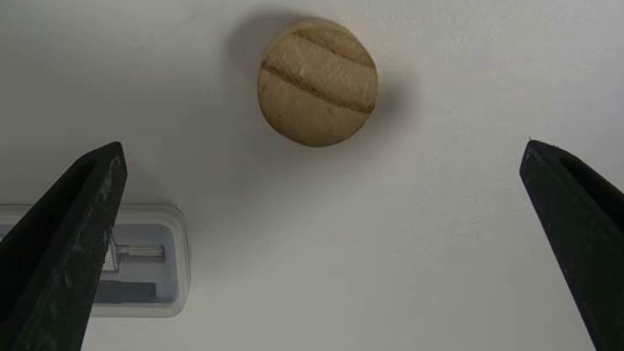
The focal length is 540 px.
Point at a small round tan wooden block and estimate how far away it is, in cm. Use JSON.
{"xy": [318, 86], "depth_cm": 14.2}
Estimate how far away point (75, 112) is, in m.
0.17
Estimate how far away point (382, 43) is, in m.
0.16
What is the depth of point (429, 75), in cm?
16.1
